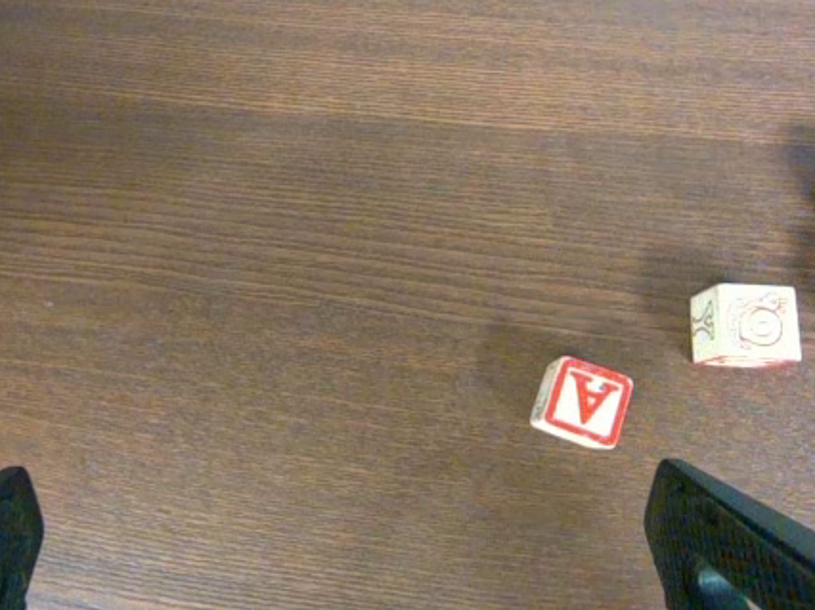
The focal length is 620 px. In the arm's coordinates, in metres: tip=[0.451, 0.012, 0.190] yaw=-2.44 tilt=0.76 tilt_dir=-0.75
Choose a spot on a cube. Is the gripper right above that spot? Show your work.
Cube: pixel (743, 314)
Going straight down, the gripper lands at: (393, 478)
Offset right in the picture ≈ 0.148 m
Offset up in the picture ≈ 0.066 m
Picture right, in the arm's axes = (cos(yaw), sin(yaw)) = (cos(-2.44), sin(-2.44)) = (-0.764, -0.645)
Picture up, in the arm's axes = (-sin(yaw), cos(yaw)) = (0.645, -0.764)
Move = offset right × picture right + offset up × picture up = 0.148 × (-0.764, -0.645) + 0.066 × (0.645, -0.764) = (-0.071, -0.146) m
New position = tip + move = (0.451, 0.012) + (-0.071, -0.146) = (0.380, -0.134) m
Distance to move = √((-0.071)² + (-0.146)²) = 0.162 m
Lined up (within 0.02 m)? 0.162 ≥ 0.02, so no
